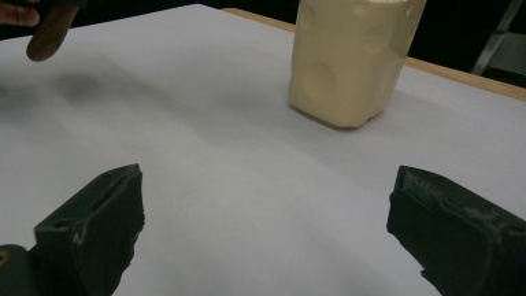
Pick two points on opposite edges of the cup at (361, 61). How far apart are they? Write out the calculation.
Physical size ~ 9.7 cm
Edge pixels: (292, 55), (402, 66)
Apparent size = sqrt((402 - 292)**2 + (66 - 55)**2) = 111 px
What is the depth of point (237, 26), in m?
0.520
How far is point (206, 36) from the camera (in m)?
0.476
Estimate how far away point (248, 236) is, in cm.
18.5
